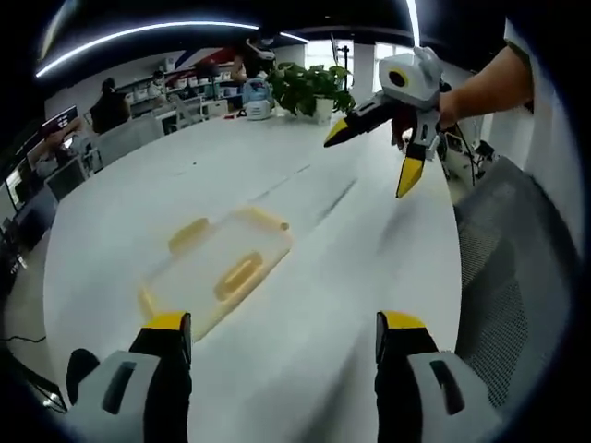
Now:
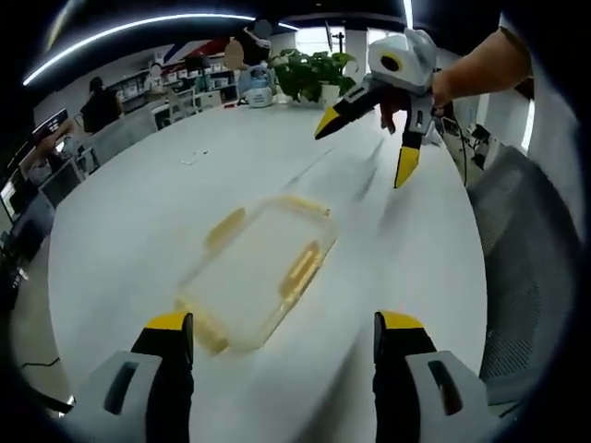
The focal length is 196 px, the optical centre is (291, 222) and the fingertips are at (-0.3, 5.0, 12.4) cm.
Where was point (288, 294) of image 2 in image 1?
[225, 298]
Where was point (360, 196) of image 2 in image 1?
[328, 211]
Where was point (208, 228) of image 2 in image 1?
[172, 233]
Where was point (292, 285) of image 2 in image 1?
[228, 290]
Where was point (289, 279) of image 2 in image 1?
[224, 284]
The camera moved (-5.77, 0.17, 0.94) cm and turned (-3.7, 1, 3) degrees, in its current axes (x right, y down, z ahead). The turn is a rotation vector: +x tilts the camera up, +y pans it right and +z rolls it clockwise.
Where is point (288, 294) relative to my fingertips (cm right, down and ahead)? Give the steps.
Match in image 1: (225, 298)
Lens distortion: too large to triangulate
Depth ≈ 15.4 cm
Right of the camera ≈ -0.3 cm
Down from the camera ≈ 5.9 cm
From the fingertips = (right, down, depth) - fingertips = (-0.3, 5.9, 15.4) - (-0.3, 5.0, 12.4) = (0.0, 0.9, 3.0) cm
If I closed now, would that point be between the fingertips? no
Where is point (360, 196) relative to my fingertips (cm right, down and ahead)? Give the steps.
Match in image 1: (328, 211)
Lens distortion: too large to triangulate
Depth ≈ 27.7 cm
Right of the camera ≈ 10.2 cm
Down from the camera ≈ -4.0 cm
From the fingertips = (right, down, depth) - fingertips = (10.2, -4.0, 27.7) - (-0.3, 5.0, 12.4) = (10.5, -9.0, 15.3) cm
If I closed now, would that point be between the fingertips? no
